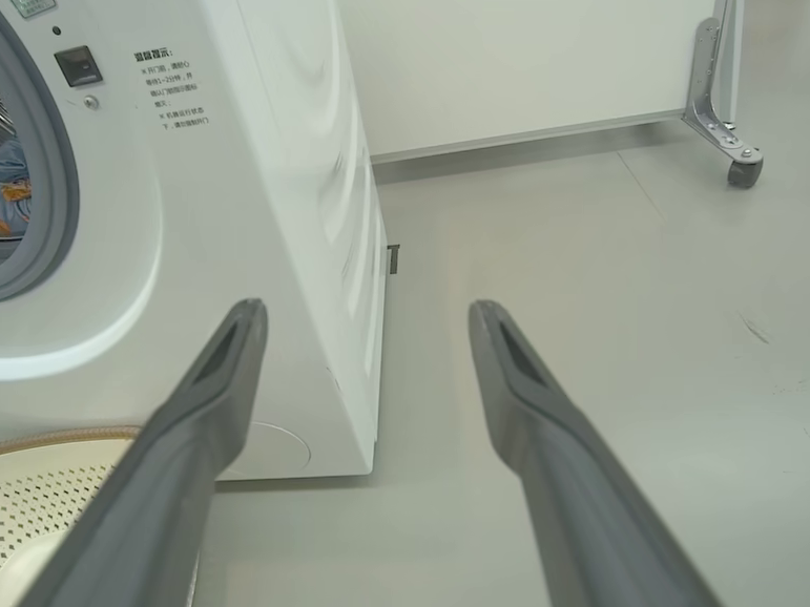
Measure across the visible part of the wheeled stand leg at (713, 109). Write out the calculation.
Actual size ≈ 25.5 cm
Endpoints: (694, 47), (738, 186)
Apparent size = √((738 − 694)² + (186 − 47)²) = 146 px
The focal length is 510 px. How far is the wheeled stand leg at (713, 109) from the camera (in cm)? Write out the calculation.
Distance = focal length × actual size ÷ apparent size = 510 × 25.5 ÷ 146 = 89.1 cm
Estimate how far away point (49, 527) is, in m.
0.589
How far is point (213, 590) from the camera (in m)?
0.527
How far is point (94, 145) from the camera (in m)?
0.343
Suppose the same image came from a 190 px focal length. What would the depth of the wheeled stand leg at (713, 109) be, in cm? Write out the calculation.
Distance = focal length × actual size ÷ apparent size = 190 × 25.5 ÷ 146 = 33.2 cm
